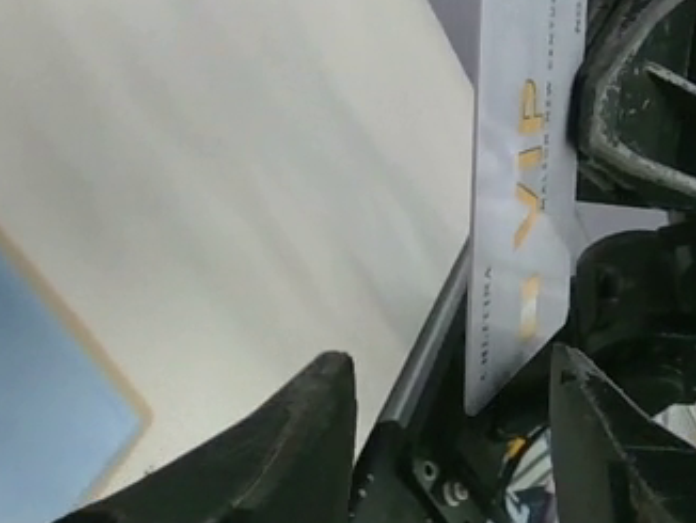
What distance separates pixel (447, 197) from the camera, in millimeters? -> 549 millimeters.
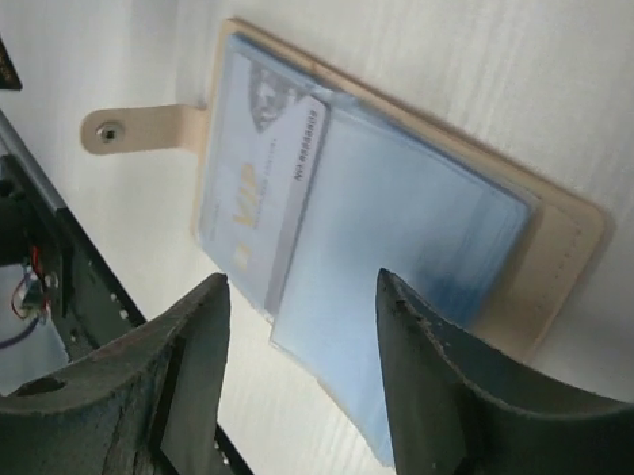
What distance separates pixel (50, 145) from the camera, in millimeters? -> 431 millimeters.
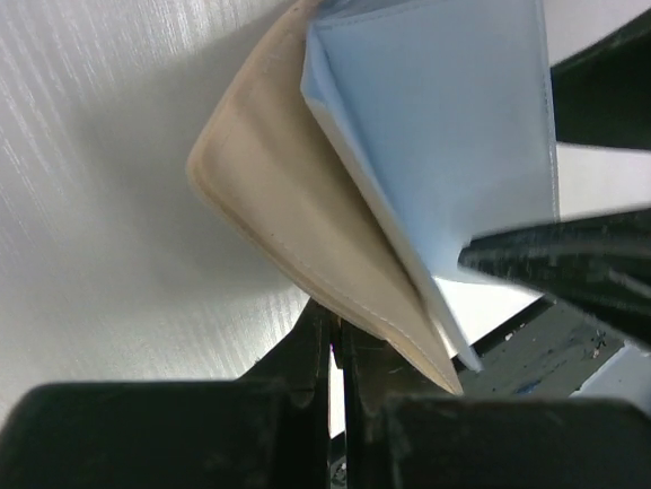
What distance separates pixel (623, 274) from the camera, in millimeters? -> 108 millimeters.
